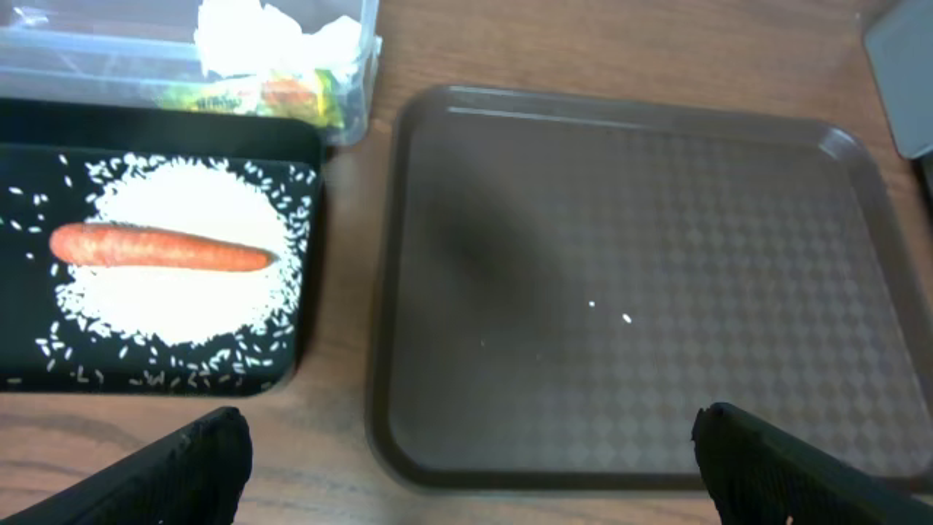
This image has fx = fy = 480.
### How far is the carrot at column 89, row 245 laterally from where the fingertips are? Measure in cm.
23.9 centimeters left

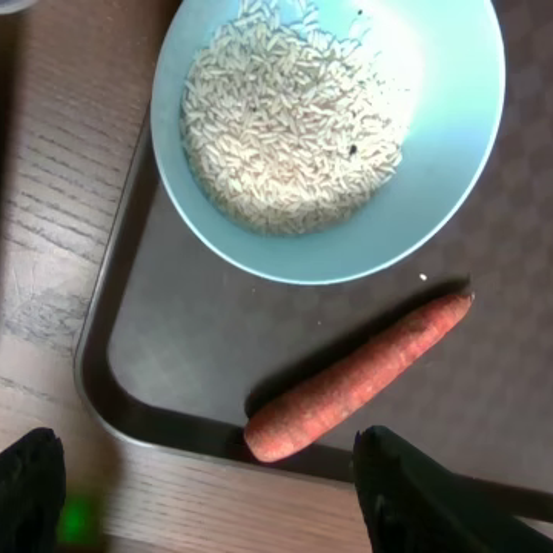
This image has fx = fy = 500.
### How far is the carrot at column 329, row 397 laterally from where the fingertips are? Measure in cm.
6.1 centimeters right

